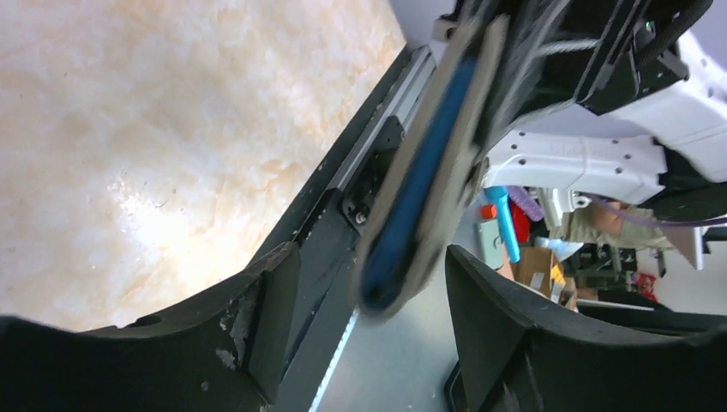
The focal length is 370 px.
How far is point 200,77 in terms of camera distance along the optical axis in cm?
32.1

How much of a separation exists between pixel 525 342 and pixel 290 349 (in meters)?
0.346

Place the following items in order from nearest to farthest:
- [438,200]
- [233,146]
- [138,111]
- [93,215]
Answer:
1. [438,200]
2. [93,215]
3. [138,111]
4. [233,146]

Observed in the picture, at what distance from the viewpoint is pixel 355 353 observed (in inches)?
17.79

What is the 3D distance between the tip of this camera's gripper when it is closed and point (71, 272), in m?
0.214

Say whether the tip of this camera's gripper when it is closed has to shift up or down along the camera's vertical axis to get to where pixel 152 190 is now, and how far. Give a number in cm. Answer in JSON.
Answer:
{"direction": "up", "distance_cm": 3.1}

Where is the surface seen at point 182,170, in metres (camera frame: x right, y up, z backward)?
(-0.153, 0.029, -0.302)

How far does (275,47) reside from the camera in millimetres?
394

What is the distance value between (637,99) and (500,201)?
613 millimetres

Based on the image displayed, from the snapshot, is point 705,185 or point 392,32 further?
point 392,32

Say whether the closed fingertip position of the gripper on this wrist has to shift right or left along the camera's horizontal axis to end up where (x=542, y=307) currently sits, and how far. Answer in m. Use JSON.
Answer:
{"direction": "right", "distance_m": 0.039}

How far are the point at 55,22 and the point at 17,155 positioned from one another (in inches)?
3.63

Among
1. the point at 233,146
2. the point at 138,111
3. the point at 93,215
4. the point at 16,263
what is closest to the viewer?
the point at 16,263

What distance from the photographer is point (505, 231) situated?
87.4 cm

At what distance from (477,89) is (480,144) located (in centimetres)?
1.6

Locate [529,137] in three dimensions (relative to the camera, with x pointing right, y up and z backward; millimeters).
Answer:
(180, 77, -416)

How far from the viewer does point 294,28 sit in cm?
41.9

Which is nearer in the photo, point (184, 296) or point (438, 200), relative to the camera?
point (438, 200)

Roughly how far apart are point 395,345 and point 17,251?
42.7 cm

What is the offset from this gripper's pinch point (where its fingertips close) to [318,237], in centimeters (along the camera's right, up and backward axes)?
(-5.8, -1.6, -27.1)

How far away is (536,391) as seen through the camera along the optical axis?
0.212ft

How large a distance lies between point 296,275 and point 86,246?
19.4 cm

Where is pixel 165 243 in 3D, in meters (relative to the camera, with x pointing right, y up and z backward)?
(-0.159, -0.029, -0.287)

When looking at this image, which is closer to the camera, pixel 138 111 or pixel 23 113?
pixel 23 113

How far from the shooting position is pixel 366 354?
1.536ft

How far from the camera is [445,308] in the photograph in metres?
0.656

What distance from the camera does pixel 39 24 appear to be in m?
0.235
